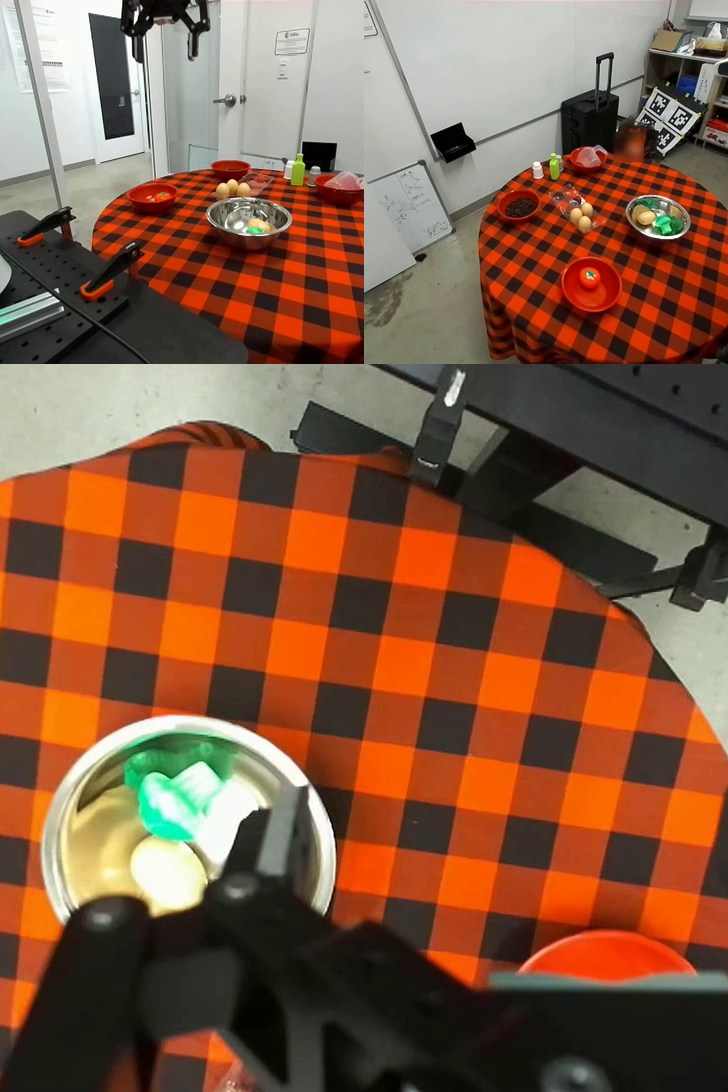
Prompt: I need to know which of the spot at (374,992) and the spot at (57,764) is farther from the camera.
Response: spot at (57,764)

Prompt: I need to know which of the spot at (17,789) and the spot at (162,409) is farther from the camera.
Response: spot at (162,409)

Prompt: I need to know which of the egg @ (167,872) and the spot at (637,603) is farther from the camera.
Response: spot at (637,603)

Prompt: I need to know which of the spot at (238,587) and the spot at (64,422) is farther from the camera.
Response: spot at (64,422)

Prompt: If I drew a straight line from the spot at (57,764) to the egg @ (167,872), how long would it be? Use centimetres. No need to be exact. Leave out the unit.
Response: 13

